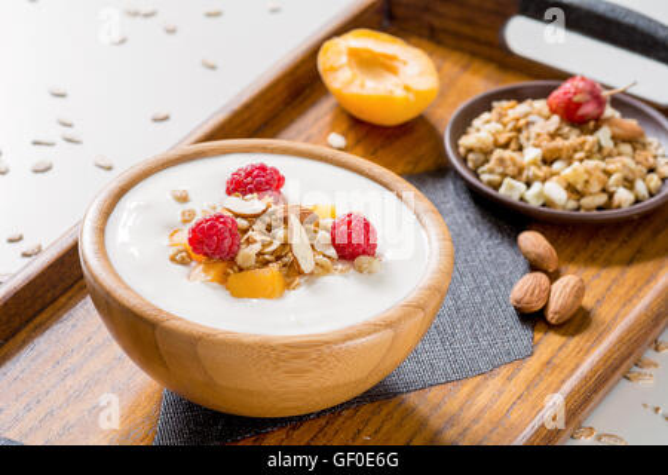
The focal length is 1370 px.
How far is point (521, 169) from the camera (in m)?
0.601
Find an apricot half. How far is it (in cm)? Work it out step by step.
Position in the image: (377, 76)
Opposite edges: (318, 54), (434, 97)
Size in the image = √((434 − 318)² + (97 − 54)²) = 124 px
Real size ≈ 5.9 cm
Depth = focal length × real size ÷ size in the image = 1370 × 5.9 ÷ 124 = 65.2 cm
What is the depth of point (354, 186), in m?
0.521
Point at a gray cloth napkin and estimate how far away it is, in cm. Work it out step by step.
Position in the image: (449, 337)
Opposite edges: (158, 444), (523, 260)
Size in the image = √((523 − 158)² + (444 − 260)²) = 409 px
Real size ≈ 16.3 cm
Depth = focal length × real size ÷ size in the image = 1370 × 16.3 ÷ 409 = 54.6 cm
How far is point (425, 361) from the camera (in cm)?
52.6
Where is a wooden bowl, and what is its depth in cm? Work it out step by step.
Position in the image: (257, 354)
Opposite edges: (94, 300), (429, 324)
Size in the image = √((429 − 94)² + (324 − 300)²) = 336 px
Real size ≈ 11.3 cm
Depth = focal length × real size ÷ size in the image = 1370 × 11.3 ÷ 336 = 46.1 cm
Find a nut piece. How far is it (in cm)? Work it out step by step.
Position in the image: (300, 244)
Opposite edges: (291, 214), (309, 272)
Size in the image = √((309 − 291)² + (272 − 214)²) = 61 px
Real size ≈ 2.1 cm
Depth = focal length × real size ÷ size in the image = 1370 × 2.1 ÷ 61 = 47.2 cm
